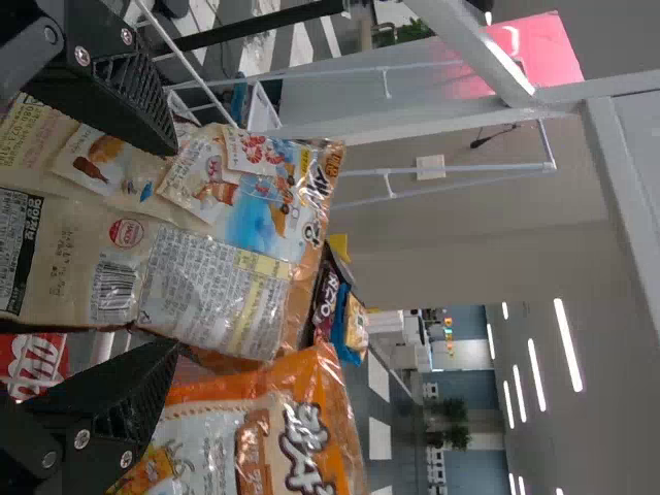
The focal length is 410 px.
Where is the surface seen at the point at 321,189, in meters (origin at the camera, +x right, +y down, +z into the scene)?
(-0.009, -0.037, 0.268)

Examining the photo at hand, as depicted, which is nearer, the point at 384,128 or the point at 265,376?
the point at 265,376

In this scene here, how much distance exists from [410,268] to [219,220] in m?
1.640

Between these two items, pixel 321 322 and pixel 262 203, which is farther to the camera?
pixel 321 322

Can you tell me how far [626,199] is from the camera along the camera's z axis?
0.230 metres

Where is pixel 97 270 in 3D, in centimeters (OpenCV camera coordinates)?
(-11.4, 1.2, 19.4)

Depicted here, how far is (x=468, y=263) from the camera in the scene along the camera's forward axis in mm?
1766

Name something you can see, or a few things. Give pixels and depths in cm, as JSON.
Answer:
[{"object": "barcode", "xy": [110, 291], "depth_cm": 19.6}]

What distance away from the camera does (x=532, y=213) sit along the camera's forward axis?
151.6 centimetres

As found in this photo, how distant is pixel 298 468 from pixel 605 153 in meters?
0.249

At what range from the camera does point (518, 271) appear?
184.5cm

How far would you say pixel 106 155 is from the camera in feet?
0.665

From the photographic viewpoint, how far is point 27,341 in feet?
0.824

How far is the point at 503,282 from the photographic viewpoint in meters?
1.942

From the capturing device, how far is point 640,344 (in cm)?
332.8

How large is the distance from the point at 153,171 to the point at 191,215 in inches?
1.16

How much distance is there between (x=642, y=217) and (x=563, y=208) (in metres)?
1.434

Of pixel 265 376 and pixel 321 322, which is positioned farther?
pixel 321 322
